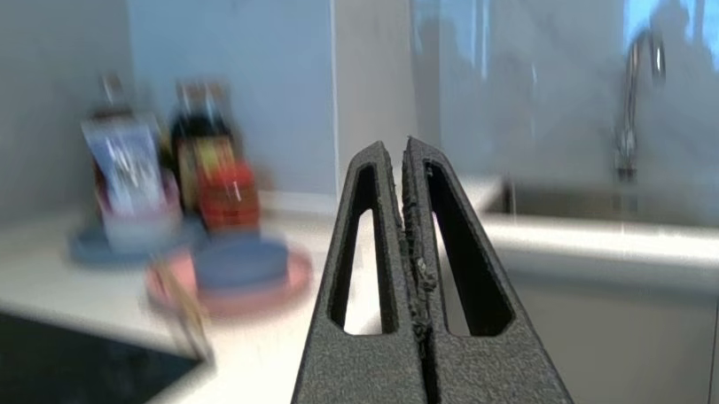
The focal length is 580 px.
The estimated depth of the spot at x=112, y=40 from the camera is 39.0in.
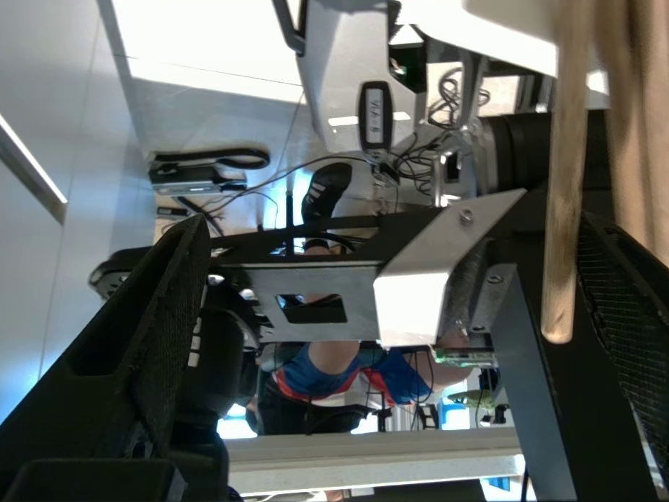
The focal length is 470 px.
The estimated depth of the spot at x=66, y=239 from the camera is 26.0in.
